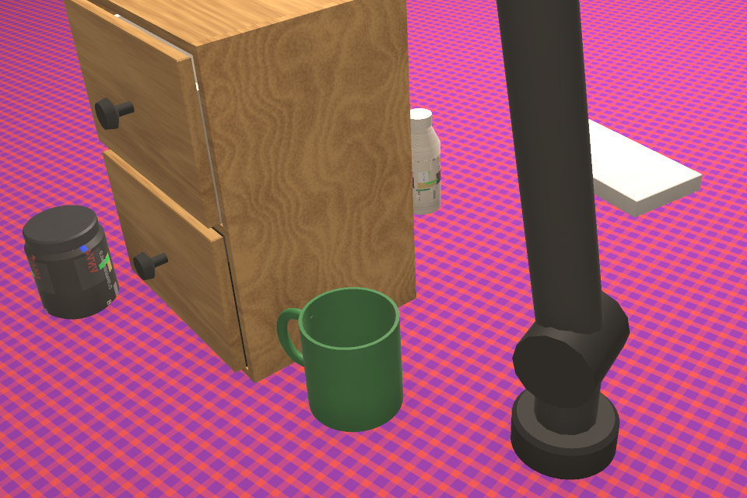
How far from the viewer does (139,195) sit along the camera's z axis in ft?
2.723

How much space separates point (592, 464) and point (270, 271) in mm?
312

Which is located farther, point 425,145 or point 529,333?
point 425,145

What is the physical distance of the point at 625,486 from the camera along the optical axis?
682mm

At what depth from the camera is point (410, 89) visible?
135.3 centimetres

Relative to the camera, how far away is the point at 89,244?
0.870 meters

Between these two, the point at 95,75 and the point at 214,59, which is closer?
the point at 214,59

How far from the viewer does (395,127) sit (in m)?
0.782

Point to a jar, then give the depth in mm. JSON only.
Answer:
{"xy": [70, 261], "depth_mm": 859}

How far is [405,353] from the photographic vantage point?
829 mm

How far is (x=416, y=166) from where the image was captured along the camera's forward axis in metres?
1.003

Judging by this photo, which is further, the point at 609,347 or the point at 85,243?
the point at 85,243

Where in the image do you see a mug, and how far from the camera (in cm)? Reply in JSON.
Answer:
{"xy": [349, 373], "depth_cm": 71.0}

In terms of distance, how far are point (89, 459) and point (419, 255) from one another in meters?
0.410

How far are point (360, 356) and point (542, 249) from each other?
0.183 metres

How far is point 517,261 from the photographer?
94.8 cm

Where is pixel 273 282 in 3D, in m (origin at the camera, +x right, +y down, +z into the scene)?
(-0.089, 0.029, 0.767)

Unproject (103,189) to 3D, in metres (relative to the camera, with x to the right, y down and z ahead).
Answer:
(-0.354, -0.078, 1.135)

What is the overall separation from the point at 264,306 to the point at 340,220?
0.103m
